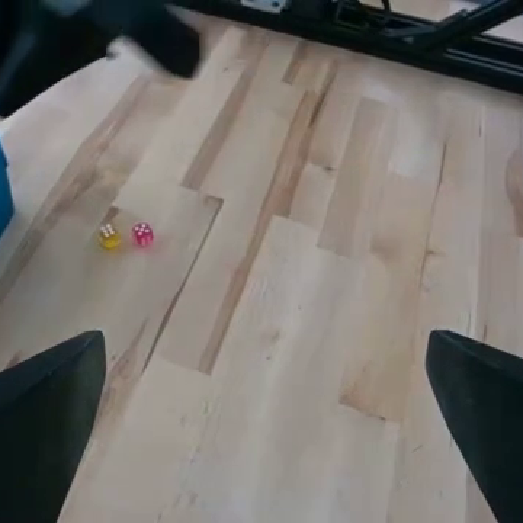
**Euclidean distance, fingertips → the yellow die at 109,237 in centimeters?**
28.7cm

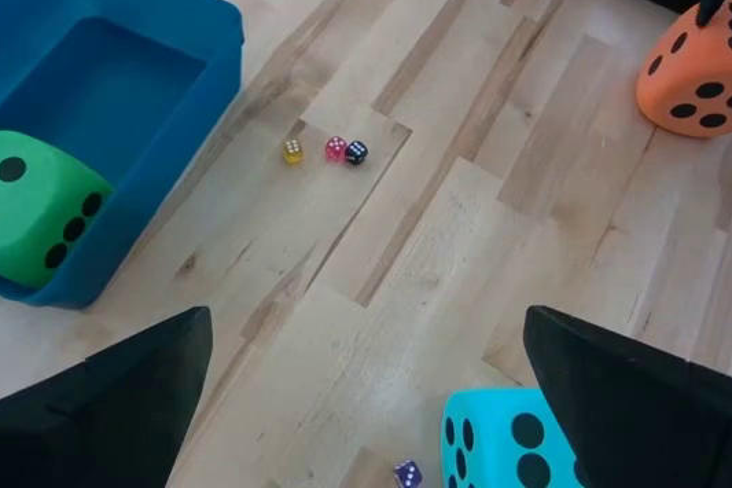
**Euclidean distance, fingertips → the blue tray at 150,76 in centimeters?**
36.3cm

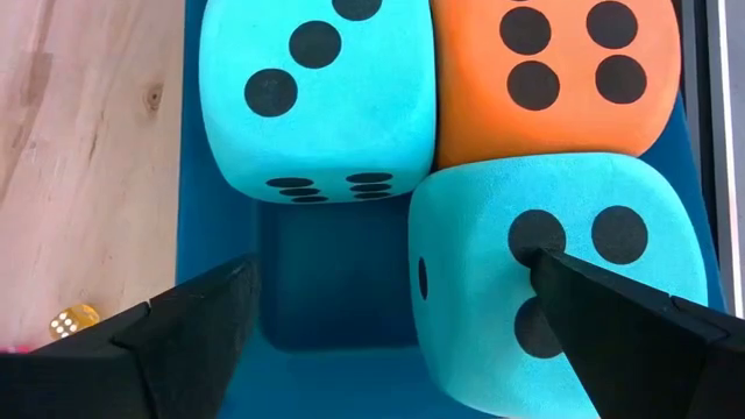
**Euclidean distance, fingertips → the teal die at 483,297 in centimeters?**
2.2cm

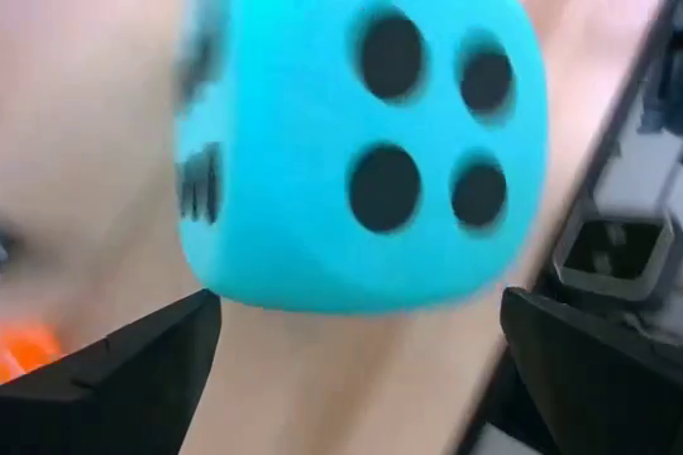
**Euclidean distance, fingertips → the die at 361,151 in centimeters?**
4.8cm

